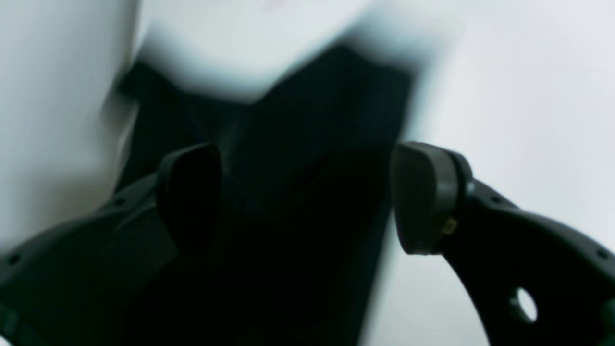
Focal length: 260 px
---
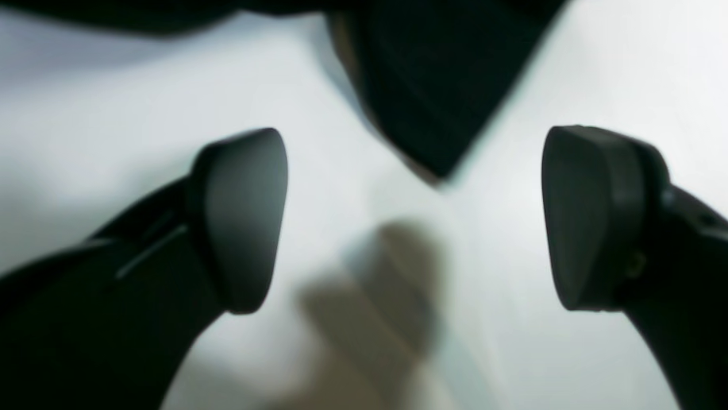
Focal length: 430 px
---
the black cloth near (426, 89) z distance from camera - 154 mm.
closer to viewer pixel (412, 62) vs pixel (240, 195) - Pixel (240, 195).
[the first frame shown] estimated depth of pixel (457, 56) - 172 mm.
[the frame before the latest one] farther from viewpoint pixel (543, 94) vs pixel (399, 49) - Pixel (399, 49).
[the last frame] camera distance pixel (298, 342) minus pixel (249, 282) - 45 mm.
